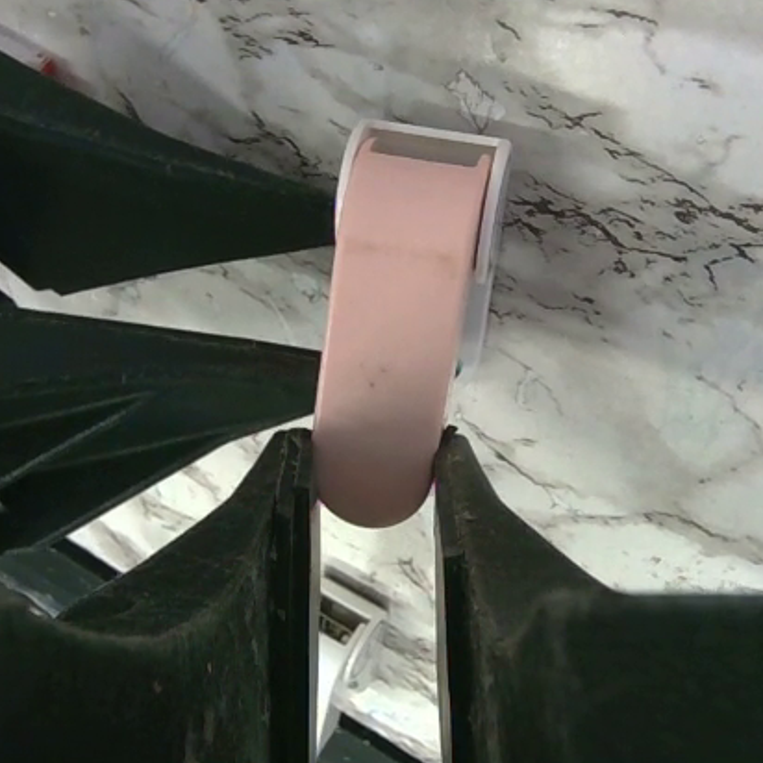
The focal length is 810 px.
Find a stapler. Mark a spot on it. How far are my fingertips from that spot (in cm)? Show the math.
Where the fingertips would meet: at (379, 449), depth ≈ 14.9 cm
Stapler: at (404, 325), depth ≈ 13.0 cm
Forward = object depth - fingertip depth = 13.0 - 14.9 = -1.9 cm
Right of the fingertips ≈ 0.5 cm
Down from the fingertips ≈ -2.2 cm
Straight-line distance = sqrt(forward^2 + right^2 + down^2) = sqrt((-1.9)^2 + 0.5^2 + (-2.2)^2) = 2.9 cm
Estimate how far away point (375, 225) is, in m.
0.127
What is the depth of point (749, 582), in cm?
18.3
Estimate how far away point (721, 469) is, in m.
0.168
